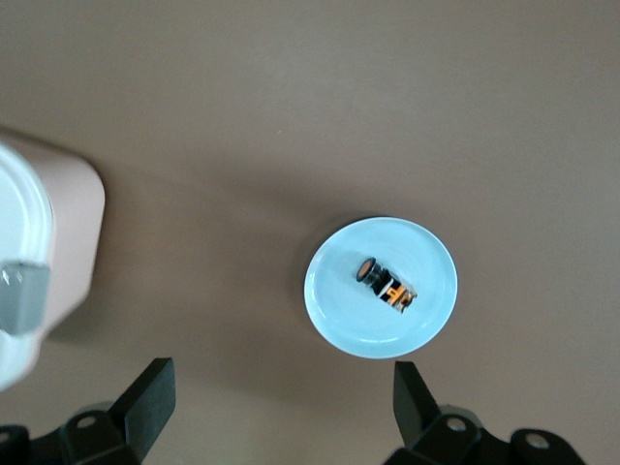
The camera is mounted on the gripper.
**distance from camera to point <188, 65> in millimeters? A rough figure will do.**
406 mm.

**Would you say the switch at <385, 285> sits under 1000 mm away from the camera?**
Yes.

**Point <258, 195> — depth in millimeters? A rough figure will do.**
442 mm.

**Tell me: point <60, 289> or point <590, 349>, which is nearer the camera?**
Point <60, 289>.

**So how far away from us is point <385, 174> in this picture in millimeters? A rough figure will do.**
434 mm.

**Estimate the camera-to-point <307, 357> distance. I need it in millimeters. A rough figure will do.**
497 mm.

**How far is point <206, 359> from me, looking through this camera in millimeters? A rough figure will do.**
501 mm.

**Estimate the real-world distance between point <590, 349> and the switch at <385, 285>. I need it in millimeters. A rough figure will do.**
303 mm.

